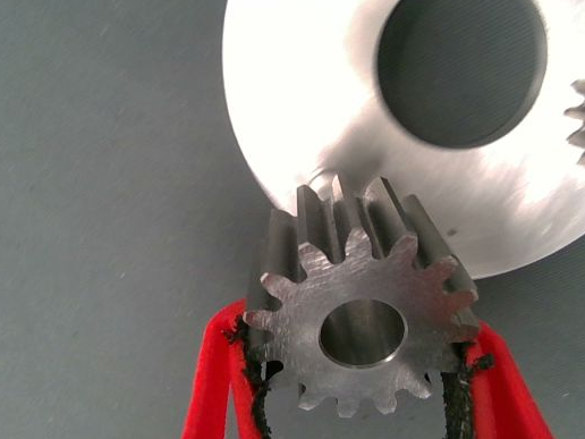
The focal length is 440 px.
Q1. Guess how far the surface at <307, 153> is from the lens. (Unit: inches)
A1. 5.1

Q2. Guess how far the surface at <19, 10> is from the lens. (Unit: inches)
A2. 5.0

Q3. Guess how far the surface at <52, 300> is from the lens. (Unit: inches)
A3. 6.1

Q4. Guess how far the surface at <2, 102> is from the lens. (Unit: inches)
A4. 5.3

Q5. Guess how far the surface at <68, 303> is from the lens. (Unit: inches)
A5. 6.1

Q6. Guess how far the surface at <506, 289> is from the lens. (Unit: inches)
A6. 5.9

